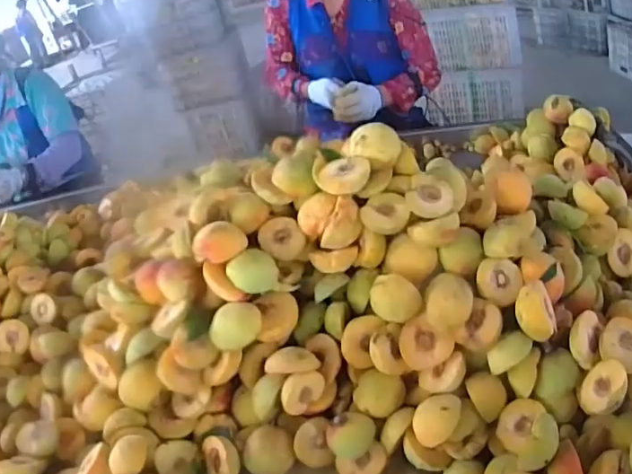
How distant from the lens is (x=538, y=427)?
0.504 meters

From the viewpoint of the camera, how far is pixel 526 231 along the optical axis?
63.9cm

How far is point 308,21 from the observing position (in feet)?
4.690

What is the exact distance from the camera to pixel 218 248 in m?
0.655

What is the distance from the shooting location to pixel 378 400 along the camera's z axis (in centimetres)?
61.8

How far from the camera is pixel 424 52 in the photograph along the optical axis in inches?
55.89

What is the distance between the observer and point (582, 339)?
56.2 centimetres
